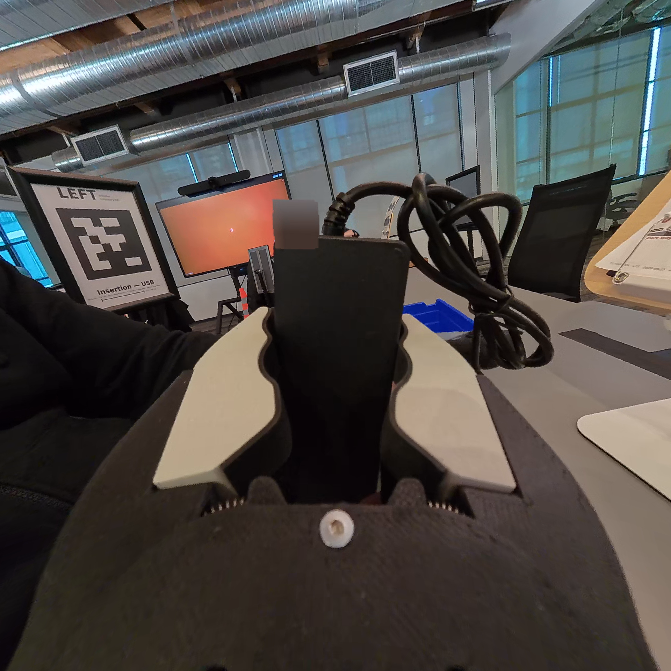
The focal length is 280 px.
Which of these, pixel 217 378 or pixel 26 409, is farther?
pixel 26 409

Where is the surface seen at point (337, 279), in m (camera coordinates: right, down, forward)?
(0.001, -0.020, 0.100)

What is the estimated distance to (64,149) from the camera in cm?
392.5

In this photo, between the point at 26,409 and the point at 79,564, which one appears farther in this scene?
the point at 26,409

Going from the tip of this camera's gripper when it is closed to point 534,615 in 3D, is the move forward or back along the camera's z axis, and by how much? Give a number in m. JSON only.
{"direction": "back", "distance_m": 0.103}

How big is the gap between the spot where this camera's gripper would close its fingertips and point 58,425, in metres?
0.34

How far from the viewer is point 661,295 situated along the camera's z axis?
24.5 centimetres

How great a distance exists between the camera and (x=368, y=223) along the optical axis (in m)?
4.96

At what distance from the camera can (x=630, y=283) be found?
10.42 inches

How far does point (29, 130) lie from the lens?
361.1 cm

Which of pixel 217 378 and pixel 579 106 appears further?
pixel 579 106

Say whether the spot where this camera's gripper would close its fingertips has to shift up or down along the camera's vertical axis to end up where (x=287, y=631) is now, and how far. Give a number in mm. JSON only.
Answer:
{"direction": "down", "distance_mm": 51}

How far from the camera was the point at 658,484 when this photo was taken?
257 millimetres

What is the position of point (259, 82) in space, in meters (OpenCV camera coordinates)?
(-1.054, -3.495, 3.885)

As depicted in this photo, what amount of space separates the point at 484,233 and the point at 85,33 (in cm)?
442.4

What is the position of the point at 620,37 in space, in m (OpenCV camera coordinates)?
(4.036, -4.214, 3.987)

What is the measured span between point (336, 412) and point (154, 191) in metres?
5.93

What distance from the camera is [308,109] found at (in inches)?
152.98

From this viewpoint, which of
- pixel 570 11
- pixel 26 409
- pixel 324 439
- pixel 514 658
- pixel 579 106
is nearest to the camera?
pixel 514 658

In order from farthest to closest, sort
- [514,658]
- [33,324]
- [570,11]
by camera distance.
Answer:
[570,11] > [33,324] > [514,658]

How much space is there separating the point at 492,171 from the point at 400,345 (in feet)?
17.76

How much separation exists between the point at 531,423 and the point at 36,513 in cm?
51.3

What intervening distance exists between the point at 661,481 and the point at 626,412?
0.348 ft

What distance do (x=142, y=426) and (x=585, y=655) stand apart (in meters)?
0.09

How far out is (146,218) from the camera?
29.41 inches

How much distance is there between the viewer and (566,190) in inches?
44.07

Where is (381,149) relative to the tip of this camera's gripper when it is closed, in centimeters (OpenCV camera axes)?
(75.9, -304.7, 447.3)
